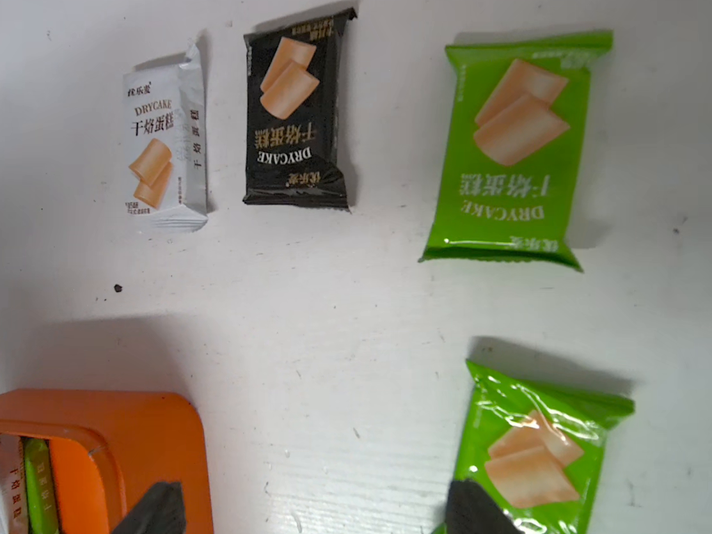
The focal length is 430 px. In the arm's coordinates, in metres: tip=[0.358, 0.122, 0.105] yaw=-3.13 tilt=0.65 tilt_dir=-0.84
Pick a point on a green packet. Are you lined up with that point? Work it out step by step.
Green packet: at (537, 428)
Spot straight below the gripper: (412, 391)
Error right in the picture ≈ 0.046 m
Error up in the picture ≈ -0.003 m
Picture right, in the arm's axes = (cos(yaw), sin(yaw)) = (cos(-3.13), sin(-3.13)) = (-1.000, -0.012)
Picture up, in the arm's axes = (-sin(yaw), cos(yaw)) = (0.012, -1.000)
Move = error right × picture right + error up × picture up = 0.046 × (-1.000, -0.012) + (-0.003) × (0.012, -1.000) = (-0.046, 0.002) m
Target = tip + move = (0.358, 0.122) + (-0.046, 0.002) = (0.312, 0.124) m
Distance to move = √((-0.046)² + 0.002²) = 0.046 m
Lined up (within 0.02 m)? 0.046 ≥ 0.02, so no
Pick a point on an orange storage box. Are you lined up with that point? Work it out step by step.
Orange storage box: at (123, 439)
Spot straight below the gripper: (412, 391)
Error right in the picture ≈ -0.118 m
Error up in the picture ≈ -0.025 m
Picture right, in the arm's axes = (cos(yaw), sin(yaw)) = (cos(-3.13), sin(-3.13)) = (-1.000, -0.012)
Picture up, in the arm's axes = (-sin(yaw), cos(yaw)) = (0.012, -1.000)
Move = error right × picture right + error up × picture up = -0.118 × (-1.000, -0.012) + (-0.025) × (0.012, -1.000) = (0.118, 0.026) m
Target = tip + move = (0.358, 0.122) + (0.118, 0.026) = (0.476, 0.148) m
Distance to move = √(0.118² + 0.026²) = 0.121 m
Lined up (within 0.02 m)? 0.121 ≥ 0.02, so no
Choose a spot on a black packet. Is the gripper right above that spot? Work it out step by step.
Black packet: at (293, 174)
Spot straight below the gripper: (412, 391)
Error right in the picture ≈ -0.047 m
Error up in the picture ≈ 0.086 m
Picture right, in the arm's axes = (cos(yaw), sin(yaw)) = (cos(-3.13), sin(-3.13)) = (-1.000, -0.012)
Picture up, in the arm's axes = (-sin(yaw), cos(yaw)) = (0.012, -1.000)
Move = error right × picture right + error up × picture up = -0.047 × (-1.000, -0.012) + 0.086 × (0.012, -1.000) = (0.048, -0.085) m
Target = tip + move = (0.358, 0.122) + (0.048, -0.085) = (0.406, 0.037) m
Distance to move = √(0.048² + (-0.085)²) = 0.098 m
Lined up (within 0.02 m)? 0.098 ≥ 0.02, so no
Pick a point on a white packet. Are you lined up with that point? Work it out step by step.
White packet: at (166, 97)
Spot straight below the gripper: (412, 391)
Error right in the picture ≈ -0.121 m
Error up in the picture ≈ 0.127 m
Picture right, in the arm's axes = (cos(yaw), sin(yaw)) = (cos(-3.13), sin(-3.13)) = (-1.000, -0.012)
Picture up, in the arm's axes = (-sin(yaw), cos(yaw)) = (0.012, -1.000)
Move = error right × picture right + error up × picture up = -0.121 × (-1.000, -0.012) + 0.127 × (0.012, -1.000) = (0.123, -0.126) m
Target = tip + move = (0.358, 0.122) + (0.123, -0.126) = (0.481, -0.004) m
Distance to move = √(0.123² + (-0.126)²) = 0.176 m
Lined up (within 0.02 m)? 0.176 ≥ 0.02, so no
